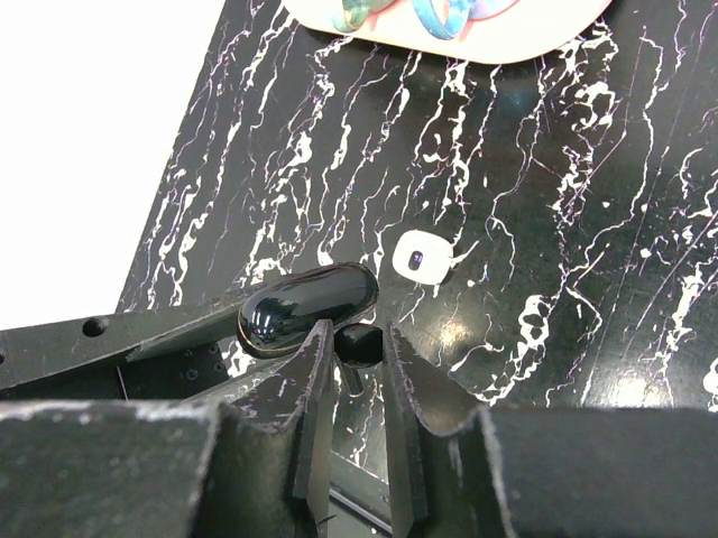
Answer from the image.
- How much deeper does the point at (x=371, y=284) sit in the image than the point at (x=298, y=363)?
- 0.06 m
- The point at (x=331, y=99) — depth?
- 0.51 m
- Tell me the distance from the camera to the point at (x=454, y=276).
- 0.40 m
